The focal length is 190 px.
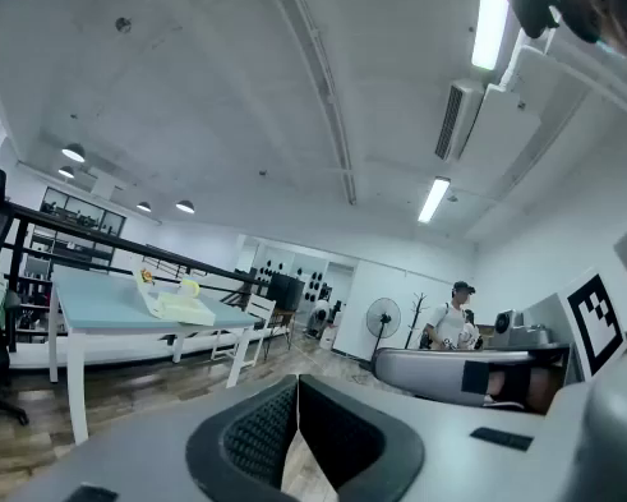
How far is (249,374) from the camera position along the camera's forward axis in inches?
70.36

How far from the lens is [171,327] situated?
2.175 ft

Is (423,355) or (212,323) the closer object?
(423,355)

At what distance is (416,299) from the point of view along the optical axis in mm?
3693

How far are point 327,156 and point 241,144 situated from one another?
1754mm

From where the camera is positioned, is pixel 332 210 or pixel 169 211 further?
pixel 169 211

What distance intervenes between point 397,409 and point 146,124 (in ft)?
17.89

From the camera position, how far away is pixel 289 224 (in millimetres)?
4901

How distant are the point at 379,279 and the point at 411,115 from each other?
3.05 m

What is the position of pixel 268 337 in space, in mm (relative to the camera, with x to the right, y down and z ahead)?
(-751, 1473, 2999)

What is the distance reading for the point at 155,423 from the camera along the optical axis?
0.04m

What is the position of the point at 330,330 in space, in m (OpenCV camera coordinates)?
(0.410, 1.835, 4.246)

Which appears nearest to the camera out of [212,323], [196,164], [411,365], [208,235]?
[411,365]

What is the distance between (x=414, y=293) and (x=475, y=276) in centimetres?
142.8

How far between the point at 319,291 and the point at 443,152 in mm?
4596

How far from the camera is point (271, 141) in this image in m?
3.37

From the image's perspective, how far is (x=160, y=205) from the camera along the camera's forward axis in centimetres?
586.1

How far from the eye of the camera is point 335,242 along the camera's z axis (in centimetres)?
450.9

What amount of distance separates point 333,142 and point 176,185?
204.50 inches

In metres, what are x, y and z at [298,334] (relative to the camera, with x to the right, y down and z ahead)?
(-0.367, 2.084, 4.536)

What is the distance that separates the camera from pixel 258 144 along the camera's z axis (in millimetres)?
3572

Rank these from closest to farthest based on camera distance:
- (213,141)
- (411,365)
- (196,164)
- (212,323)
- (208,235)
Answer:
(411,365) → (212,323) → (213,141) → (196,164) → (208,235)

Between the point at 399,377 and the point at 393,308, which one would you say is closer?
the point at 399,377
